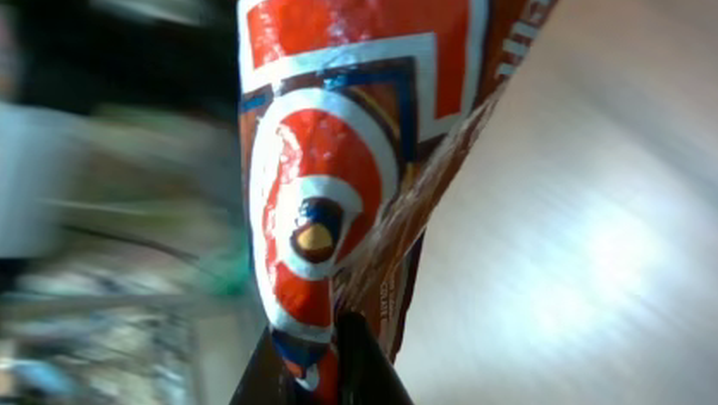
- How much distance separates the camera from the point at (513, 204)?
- approximately 0.225 m
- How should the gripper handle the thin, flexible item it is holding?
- Keep a light but steady pinch on it so that it doesn't tear or slip out.
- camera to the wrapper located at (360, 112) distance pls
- approximately 0.078 m
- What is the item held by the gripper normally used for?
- Packaging a snack
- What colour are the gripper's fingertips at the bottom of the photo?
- The gripper's fingertips are black.
